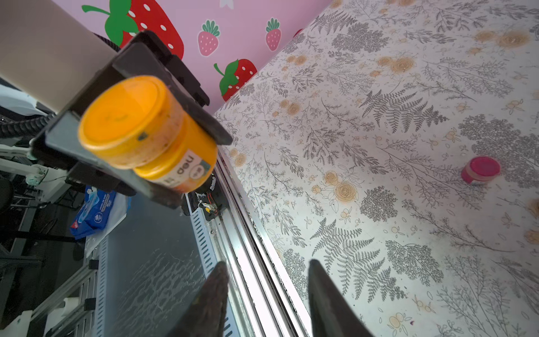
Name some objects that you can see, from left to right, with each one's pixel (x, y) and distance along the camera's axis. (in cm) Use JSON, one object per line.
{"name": "blue wipes package", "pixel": [93, 215], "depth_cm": 66.4}
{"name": "pink paint jar", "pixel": [484, 169], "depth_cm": 27.2}

